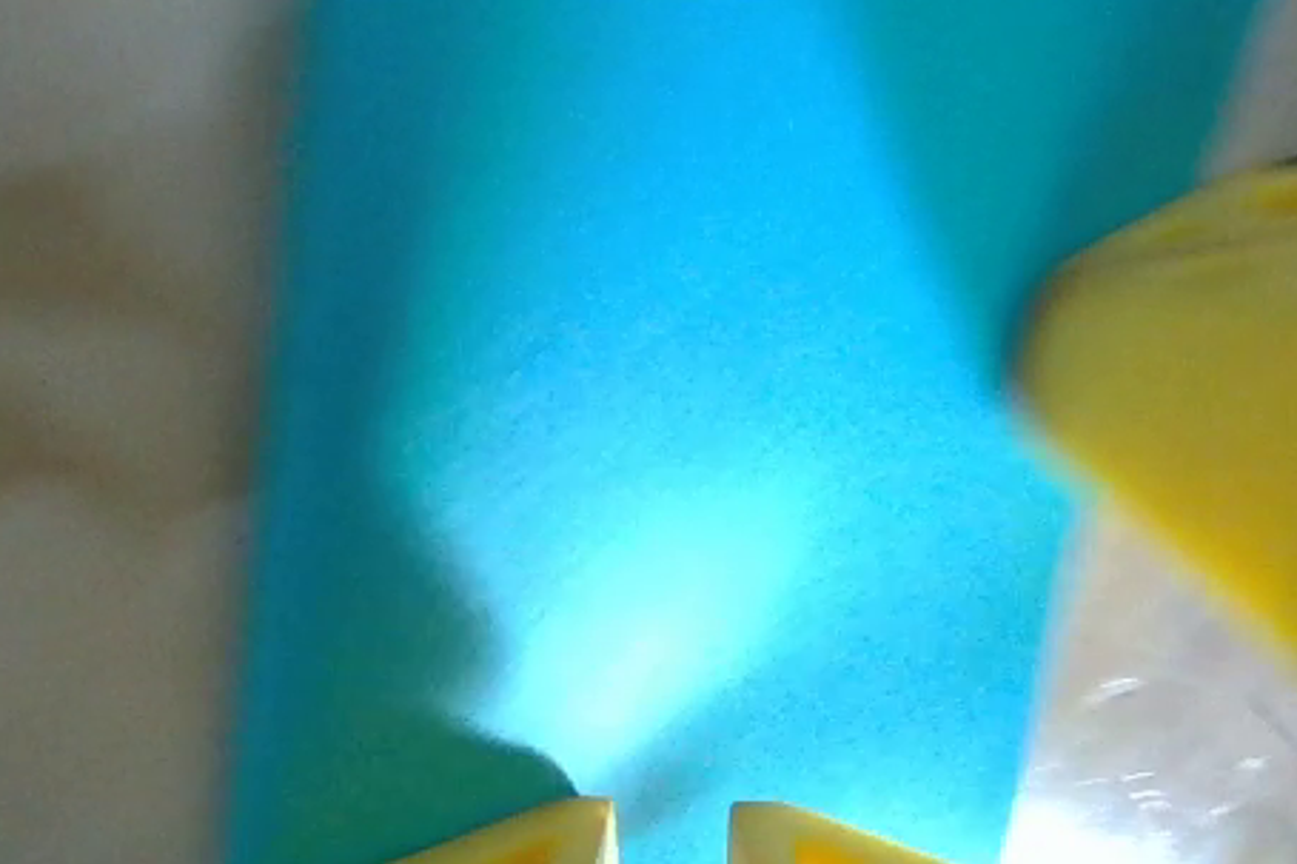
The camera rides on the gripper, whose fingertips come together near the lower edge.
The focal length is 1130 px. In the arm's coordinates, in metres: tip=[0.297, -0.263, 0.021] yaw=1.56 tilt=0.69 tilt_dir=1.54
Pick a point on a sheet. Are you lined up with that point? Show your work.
Sheet: pixel (739, 266)
Spot straight below the gripper: (626, 811)
Offset right in the picture ≈ 0.009 m
Offset up in the picture ≈ 0.048 m
Picture right, in the arm's axes = (cos(yaw), sin(yaw)) = (cos(1.56), sin(1.56)) = (0.011, 1.000)
Picture up, in the arm's axes = (-sin(yaw), cos(yaw)) = (-1.000, 0.011)
Move = offset right × picture right + offset up × picture up = 0.009 × (0.011, 1.000) + 0.048 × (-1.000, 0.011) = (-0.048, 0.010) m
Goal = tip + move = (0.297, -0.263) + (-0.048, 0.010) = (0.249, -0.253) m
Distance to move = √((-0.048)² + 0.010²) = 0.049 m
Lined up (within 0.02 m)? 0.049 ≥ 0.02, so no
